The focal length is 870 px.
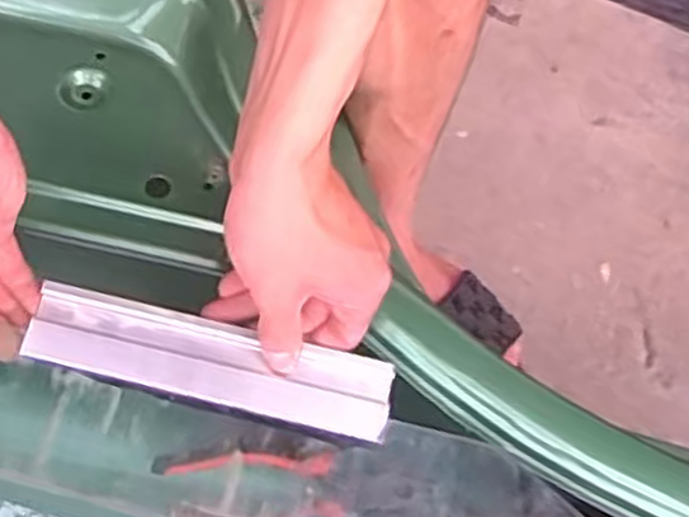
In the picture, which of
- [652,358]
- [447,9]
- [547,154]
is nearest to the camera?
[447,9]

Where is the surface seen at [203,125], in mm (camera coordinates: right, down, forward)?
(-90, -84, 552)

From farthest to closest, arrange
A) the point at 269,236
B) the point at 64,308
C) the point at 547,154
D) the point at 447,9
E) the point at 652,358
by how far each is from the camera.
the point at 547,154 > the point at 652,358 > the point at 447,9 > the point at 64,308 > the point at 269,236

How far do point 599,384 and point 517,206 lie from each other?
0.207 m

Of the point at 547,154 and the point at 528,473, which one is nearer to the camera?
the point at 528,473

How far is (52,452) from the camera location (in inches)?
17.38

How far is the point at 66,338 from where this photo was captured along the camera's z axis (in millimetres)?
465

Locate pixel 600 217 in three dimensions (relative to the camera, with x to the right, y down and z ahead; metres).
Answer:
(0.266, -0.041, 0.984)

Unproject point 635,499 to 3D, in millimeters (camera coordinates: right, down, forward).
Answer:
(159, 135, 510)

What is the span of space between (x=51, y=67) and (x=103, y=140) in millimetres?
59

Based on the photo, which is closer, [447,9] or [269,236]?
[269,236]

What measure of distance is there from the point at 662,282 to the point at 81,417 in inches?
26.69

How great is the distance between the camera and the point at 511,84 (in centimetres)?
104.5

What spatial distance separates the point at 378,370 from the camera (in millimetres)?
492

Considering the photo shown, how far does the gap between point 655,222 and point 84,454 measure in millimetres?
729

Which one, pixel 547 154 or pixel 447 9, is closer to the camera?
pixel 447 9

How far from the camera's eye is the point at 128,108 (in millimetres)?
556

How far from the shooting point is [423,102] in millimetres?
642

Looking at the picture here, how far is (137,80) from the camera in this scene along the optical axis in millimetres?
560

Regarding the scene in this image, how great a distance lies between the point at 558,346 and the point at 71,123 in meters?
0.528

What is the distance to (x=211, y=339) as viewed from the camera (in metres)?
0.484

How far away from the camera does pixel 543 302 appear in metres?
0.899

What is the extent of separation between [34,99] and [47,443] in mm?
233
